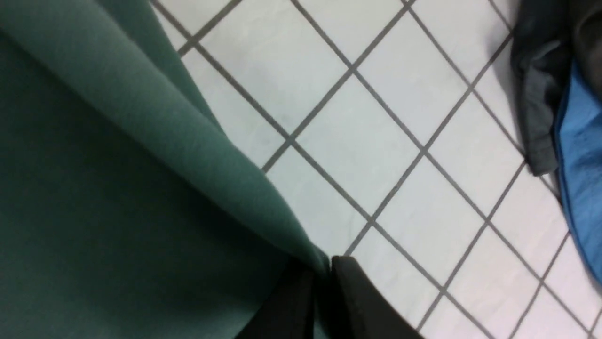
What's the z-distance of the dark cloth at [541, 94] from the camera? Report lengths in m. No need to be exact. Digits only.
0.23
How far away from the viewer does the spot at [567, 122] sit? Report lengths in m. No need to be exact. Digits only.
0.23
What depth would a depth sensor at the camera report for the spot at [486, 203]? Report lengths in m. No need to be exact. Digits only.
0.23
What's the distance to the spot at [550, 221] from the camera position? Report lengths in m. No need to be exact. Digits only.
0.25
Would you say the spot at [586, 144] sits under 0.1 m away from the camera? Reply YES or NO.
NO
What's the camera's distance to the spot at [566, 131]? Report lengths in m. No need to be exact. Digits only.
0.24
Work out how far the spot at [545, 283] is from the camera's viewpoint. Report lengths in m. No need to be exact. Digits only.
0.25
